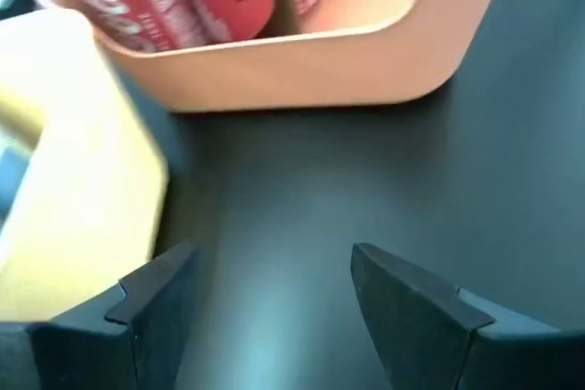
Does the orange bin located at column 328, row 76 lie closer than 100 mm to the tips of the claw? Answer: no
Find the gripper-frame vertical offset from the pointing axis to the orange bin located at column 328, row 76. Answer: up 53 mm
